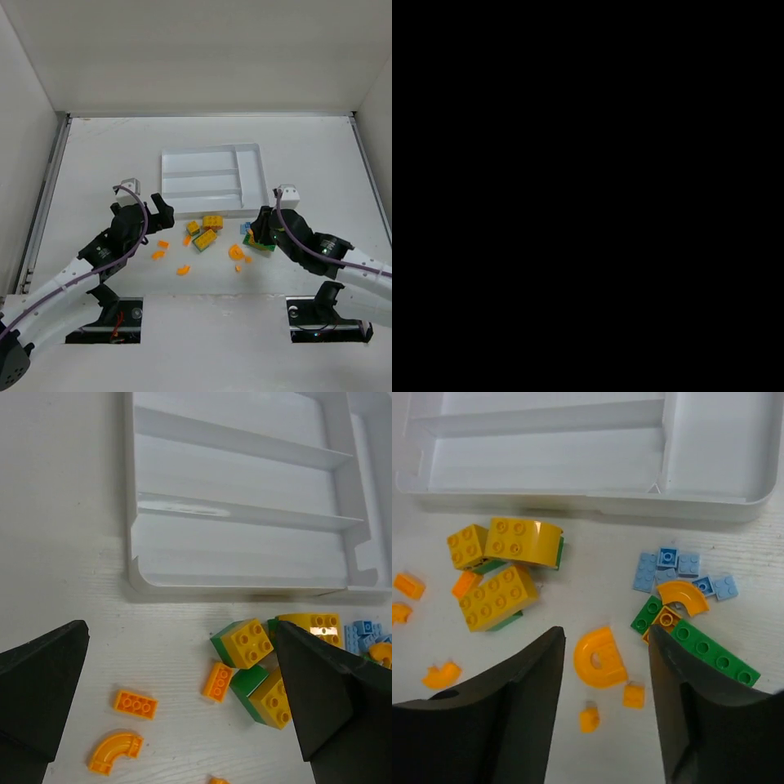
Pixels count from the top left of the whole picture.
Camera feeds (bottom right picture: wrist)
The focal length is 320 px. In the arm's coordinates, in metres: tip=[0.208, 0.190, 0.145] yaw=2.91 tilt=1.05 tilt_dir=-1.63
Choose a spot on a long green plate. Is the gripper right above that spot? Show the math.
Long green plate: at (714, 648)
Where the gripper would land: (655, 634)
Offset right in the image: about 0.047 m
Offset up in the image: about -0.011 m
Image right, in the arm's axes = (cos(yaw), sin(yaw)) = (cos(2.91), sin(2.91)) = (-0.973, 0.230)
Image up, in the arm's axes = (-sin(yaw), cos(yaw)) = (-0.230, -0.973)
Move = offset right * image right + offset up * image up = 0.047 * (-0.973, 0.230) + (-0.011) * (-0.230, -0.973) = (-0.043, 0.022) m
Goal = tip + move = (0.208, 0.190) + (-0.043, 0.022) = (0.165, 0.212) m
Distance to move = sqrt((-0.043)^2 + 0.022^2) = 0.048 m
Lined up (within 0.02 m)? 0.048 >= 0.02, so no
